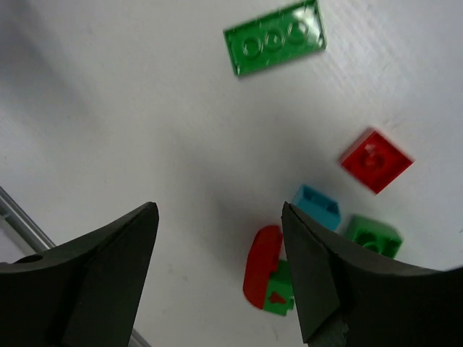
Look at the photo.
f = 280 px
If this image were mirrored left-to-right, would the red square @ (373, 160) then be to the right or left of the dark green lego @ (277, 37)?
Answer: left
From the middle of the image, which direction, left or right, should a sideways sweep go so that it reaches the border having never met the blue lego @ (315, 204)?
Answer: left
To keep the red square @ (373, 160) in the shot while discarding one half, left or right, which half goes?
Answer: left
